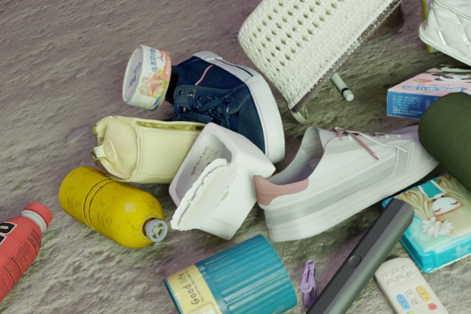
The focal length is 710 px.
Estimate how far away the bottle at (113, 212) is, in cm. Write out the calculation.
Edges: (61, 182), (167, 234)
Actual span: about 14.2 cm
Apparent span = sqrt((167 - 61)^2 + (234 - 182)^2) = 118 px
Depth = focal length * actual span / apparent span = 710 * 14.2 / 118 = 85.4 cm
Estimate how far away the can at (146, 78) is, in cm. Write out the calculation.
Edges: (153, 47), (139, 108)
Actual span: about 8.7 cm
Apparent span = sqrt((153 - 139)^2 + (108 - 47)^2) = 63 px
Depth = focal length * actual span / apparent span = 710 * 8.7 / 63 = 98.0 cm
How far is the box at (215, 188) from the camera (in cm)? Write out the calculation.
Edges: (237, 132), (179, 230)
Actual span: about 12.5 cm
Apparent span = sqrt((237 - 179)^2 + (230 - 132)^2) = 114 px
Depth = focal length * actual span / apparent span = 710 * 12.5 / 114 = 77.9 cm
